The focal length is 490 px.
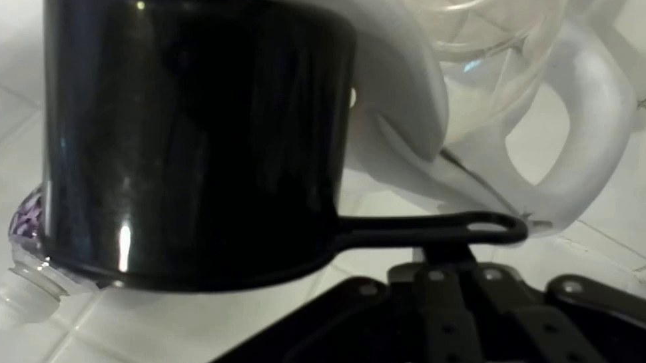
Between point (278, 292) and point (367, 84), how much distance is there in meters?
0.195

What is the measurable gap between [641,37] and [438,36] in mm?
99

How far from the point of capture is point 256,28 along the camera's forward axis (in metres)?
0.102

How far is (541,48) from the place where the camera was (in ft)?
0.660

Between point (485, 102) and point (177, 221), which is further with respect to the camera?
point (485, 102)

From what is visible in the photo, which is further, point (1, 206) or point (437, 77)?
point (1, 206)

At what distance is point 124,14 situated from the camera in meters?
0.098

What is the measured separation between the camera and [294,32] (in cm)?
10.7

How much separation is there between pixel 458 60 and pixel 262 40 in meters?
0.156

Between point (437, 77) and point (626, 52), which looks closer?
point (437, 77)

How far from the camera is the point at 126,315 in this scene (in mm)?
288

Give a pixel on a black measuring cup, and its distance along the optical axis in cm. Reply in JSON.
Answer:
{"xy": [188, 137], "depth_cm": 10.4}

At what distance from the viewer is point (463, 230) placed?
146 millimetres

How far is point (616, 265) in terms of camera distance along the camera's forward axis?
37.1cm

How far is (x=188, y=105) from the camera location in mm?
102

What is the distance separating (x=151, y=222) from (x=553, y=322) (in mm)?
86

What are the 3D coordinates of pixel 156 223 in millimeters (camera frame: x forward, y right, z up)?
(105, -35, -9)

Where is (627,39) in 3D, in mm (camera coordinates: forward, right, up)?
(239, 153, 71)
